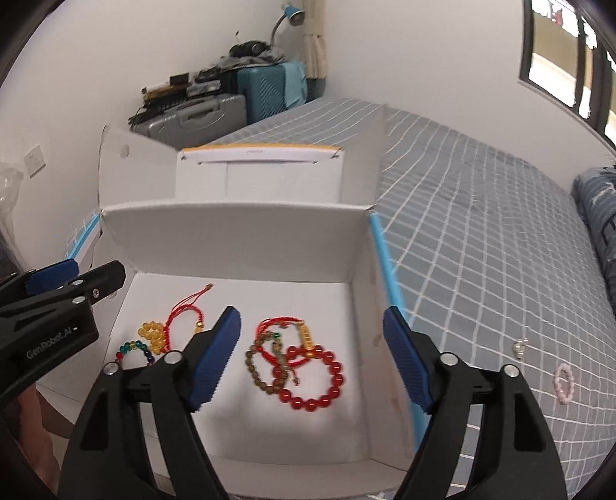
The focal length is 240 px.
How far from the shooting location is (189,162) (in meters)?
0.419

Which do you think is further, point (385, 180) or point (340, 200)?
point (385, 180)

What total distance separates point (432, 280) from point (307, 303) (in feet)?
0.635

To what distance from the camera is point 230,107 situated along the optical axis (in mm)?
764

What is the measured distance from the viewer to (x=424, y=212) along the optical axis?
46.8 centimetres

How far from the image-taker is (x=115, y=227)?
228mm

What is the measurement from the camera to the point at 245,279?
30.4 centimetres

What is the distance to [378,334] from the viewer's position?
189 mm

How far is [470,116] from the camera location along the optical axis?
2.573 ft

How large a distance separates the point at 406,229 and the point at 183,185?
452mm

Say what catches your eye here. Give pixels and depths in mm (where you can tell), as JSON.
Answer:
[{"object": "brown wooden bead bracelet", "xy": [256, 365]}, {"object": "grey checked bedsheet", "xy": [481, 250], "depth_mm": 392}, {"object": "red bead bracelet", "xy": [316, 379]}, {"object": "dark pillow", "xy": [601, 215]}, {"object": "open white cardboard box", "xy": [239, 246], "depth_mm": 262}, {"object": "gold charm", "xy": [306, 335], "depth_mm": 241}]

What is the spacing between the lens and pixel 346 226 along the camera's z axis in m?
0.244

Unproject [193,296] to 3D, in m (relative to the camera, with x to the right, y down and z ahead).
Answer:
(-0.158, 0.061, 0.279)

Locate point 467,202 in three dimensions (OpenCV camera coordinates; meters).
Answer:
(0.408, -0.129, 0.527)

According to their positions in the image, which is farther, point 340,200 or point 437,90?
point 437,90

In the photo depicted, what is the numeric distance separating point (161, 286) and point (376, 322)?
0.937 ft

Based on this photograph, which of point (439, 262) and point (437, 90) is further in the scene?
point (437, 90)

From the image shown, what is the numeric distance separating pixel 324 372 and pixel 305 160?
37.0 centimetres
